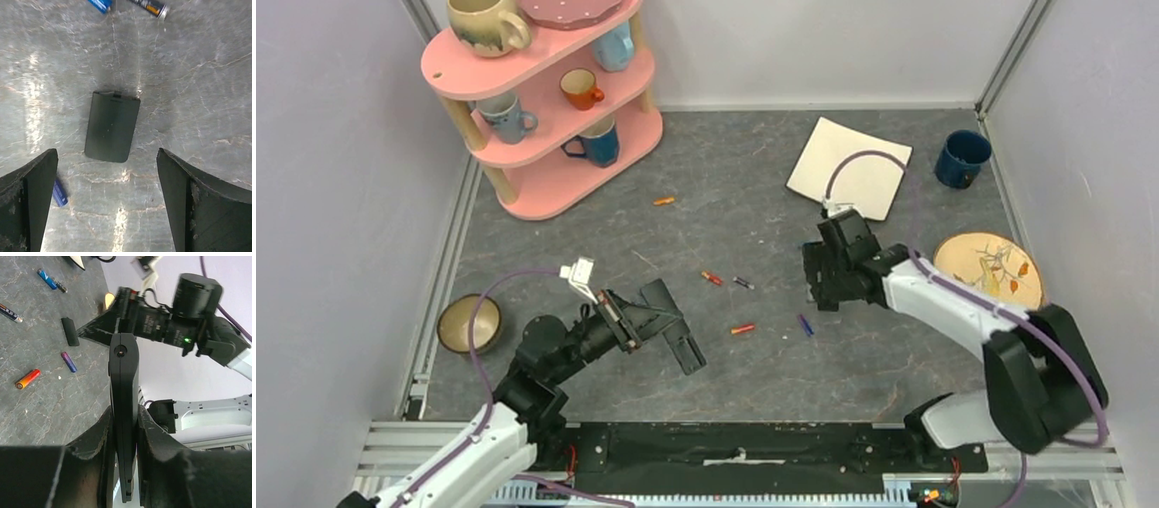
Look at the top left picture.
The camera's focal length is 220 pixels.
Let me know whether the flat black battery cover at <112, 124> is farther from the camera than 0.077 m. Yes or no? Yes.
